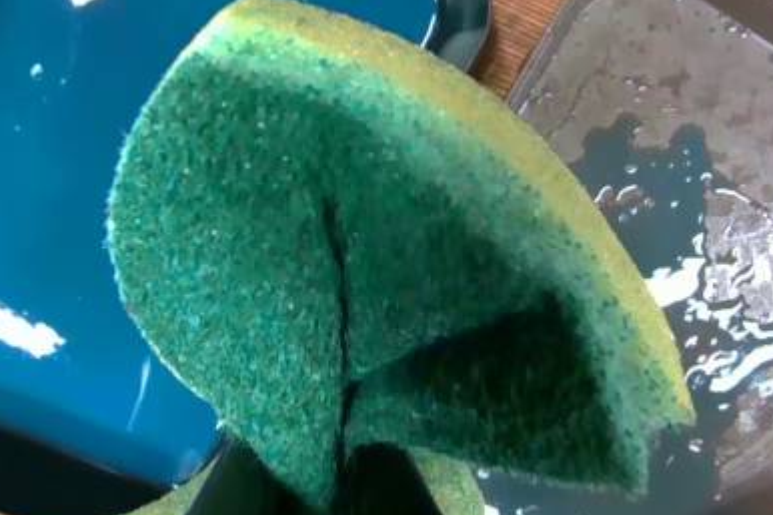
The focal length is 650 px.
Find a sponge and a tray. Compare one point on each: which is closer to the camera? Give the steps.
Sponge: pixel (383, 289), depth ≈ 7.4 cm
Tray: pixel (755, 143), depth ≈ 27.4 cm
Depths: 7.4 < 27.4
Closer: sponge
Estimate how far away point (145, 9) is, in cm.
24.8
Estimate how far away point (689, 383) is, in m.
0.30
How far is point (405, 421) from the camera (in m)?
0.08
